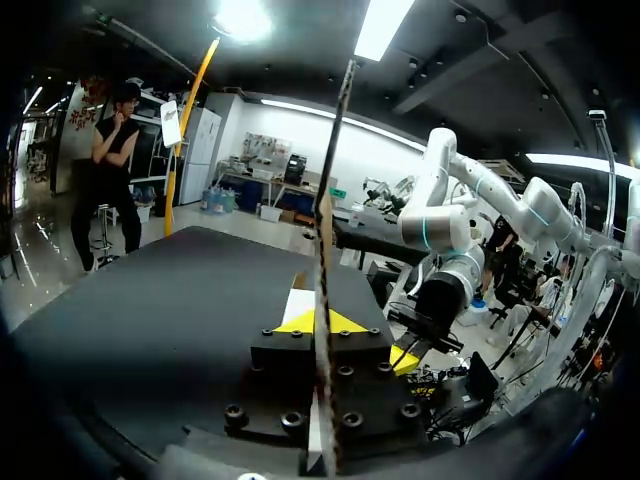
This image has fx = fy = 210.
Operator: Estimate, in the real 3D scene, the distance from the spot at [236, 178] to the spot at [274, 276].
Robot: 4302 millimeters
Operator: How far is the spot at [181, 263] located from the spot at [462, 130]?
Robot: 5631 millimeters
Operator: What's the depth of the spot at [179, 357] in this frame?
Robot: 213 millimeters
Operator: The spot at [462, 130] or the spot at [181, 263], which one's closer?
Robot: the spot at [181, 263]
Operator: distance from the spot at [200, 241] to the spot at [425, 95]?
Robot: 3723 millimeters
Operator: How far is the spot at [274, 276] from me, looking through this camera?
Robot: 544 millimeters
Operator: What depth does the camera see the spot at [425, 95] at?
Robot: 2616 millimeters
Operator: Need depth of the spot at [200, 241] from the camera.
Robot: 601 millimeters
